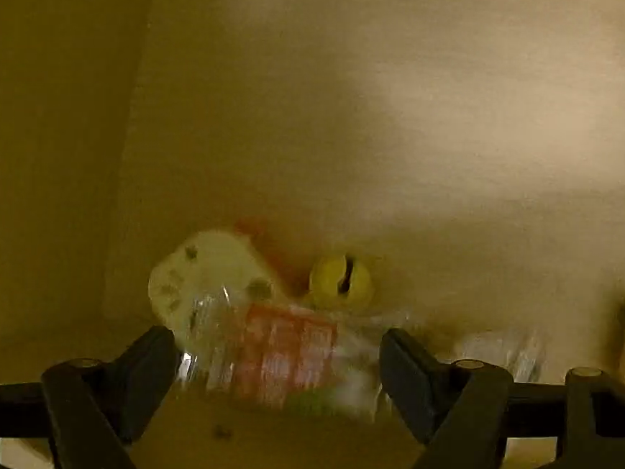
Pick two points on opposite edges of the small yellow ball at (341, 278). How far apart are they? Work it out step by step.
Real size ~ 1.7 cm
Edge pixels: (341, 255), (341, 310)
Apparent size = 310 - 255 = 55 px
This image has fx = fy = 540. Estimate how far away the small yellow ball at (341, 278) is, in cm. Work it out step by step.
Depth = focal length * real size / apparent size = 540 * 1.7 / 55 = 16.7 cm
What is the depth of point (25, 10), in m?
0.142
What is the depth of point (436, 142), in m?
0.159
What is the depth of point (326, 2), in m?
0.166
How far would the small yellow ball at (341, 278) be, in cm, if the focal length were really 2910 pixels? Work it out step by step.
Depth = focal length * real size / apparent size = 2910 * 1.7 / 55 = 89.9 cm
